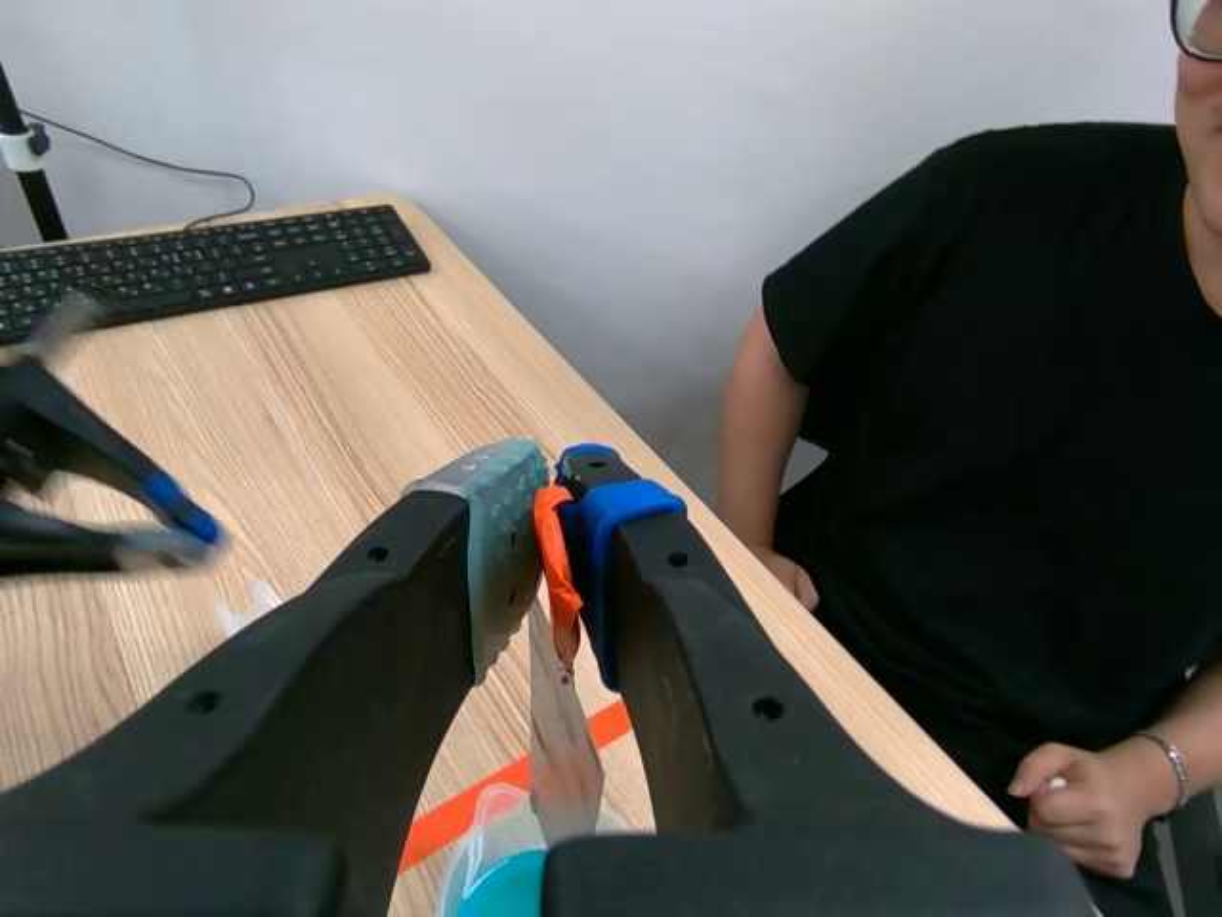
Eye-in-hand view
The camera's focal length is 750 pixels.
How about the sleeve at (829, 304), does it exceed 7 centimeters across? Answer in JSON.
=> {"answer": true}
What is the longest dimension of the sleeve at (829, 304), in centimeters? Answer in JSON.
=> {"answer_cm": 19.1}
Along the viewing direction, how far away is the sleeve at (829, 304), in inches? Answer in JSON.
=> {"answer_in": 26.9}
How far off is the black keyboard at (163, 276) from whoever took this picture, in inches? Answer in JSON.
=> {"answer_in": 26.1}
